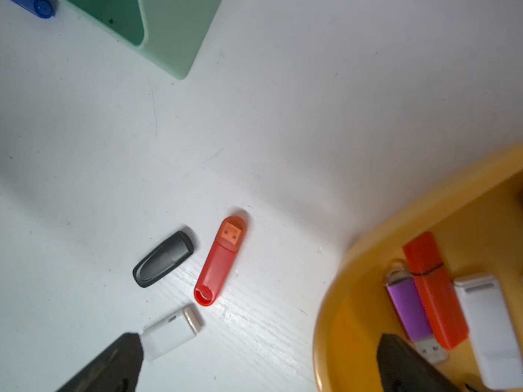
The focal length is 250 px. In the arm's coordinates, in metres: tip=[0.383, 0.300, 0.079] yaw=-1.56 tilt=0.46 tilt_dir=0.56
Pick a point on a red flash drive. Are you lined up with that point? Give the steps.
Red flash drive: pixel (220, 260)
Spot straight below the gripper: (278, 283)
Error right in the image ~ -0.038 m
Error up in the image ~ 0.012 m
Image right, in the arm's axes = (cos(yaw), sin(yaw)) = (cos(-1.56), sin(-1.56)) = (0.011, -1.000)
Image up, in the arm's axes = (-sin(yaw), cos(yaw)) = (1.000, 0.011)
Move = error right * image right + error up * image up = -0.038 * (0.011, -1.000) + 0.012 * (1.000, 0.011) = (0.012, 0.038) m
New position = tip + move = (0.383, 0.300) + (0.012, 0.038) = (0.395, 0.338) m
Length of the move = sqrt(0.012**2 + 0.038**2) = 0.040 m
Lined up (within 0.02 m)? 0.040 >= 0.02, so no
